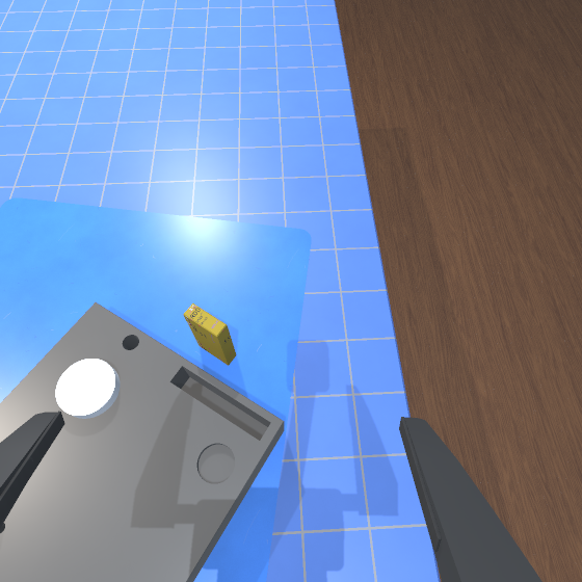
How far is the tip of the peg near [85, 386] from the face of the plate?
Approx. 1.0 cm
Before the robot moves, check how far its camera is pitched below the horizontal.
Approx. 61 deg
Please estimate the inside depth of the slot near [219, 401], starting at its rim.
Approx. 3.1 cm
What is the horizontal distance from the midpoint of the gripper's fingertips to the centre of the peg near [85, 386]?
Approx. 15.4 cm
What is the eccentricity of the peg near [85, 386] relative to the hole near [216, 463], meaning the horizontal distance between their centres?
Approx. 11.9 cm
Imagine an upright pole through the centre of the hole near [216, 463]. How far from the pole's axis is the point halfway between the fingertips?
Approx. 3.6 cm
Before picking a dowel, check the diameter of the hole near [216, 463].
Approx. 2.8 cm
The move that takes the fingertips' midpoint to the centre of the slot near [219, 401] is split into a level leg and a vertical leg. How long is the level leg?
Approx. 6.6 cm
